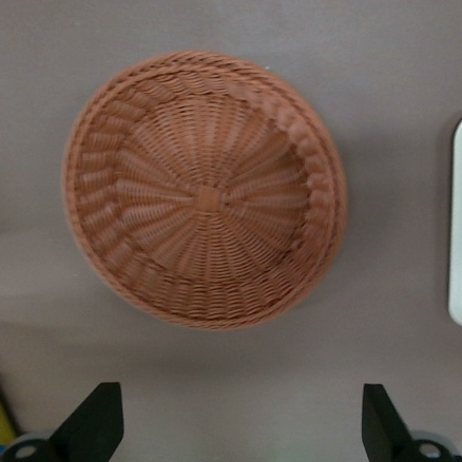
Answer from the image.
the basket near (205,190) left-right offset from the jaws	left: 6.6 centimeters
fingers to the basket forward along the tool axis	31.5 centimeters
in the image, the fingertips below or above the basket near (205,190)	below
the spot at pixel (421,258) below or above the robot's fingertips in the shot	above
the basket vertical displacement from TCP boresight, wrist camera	up: 7.8 centimeters
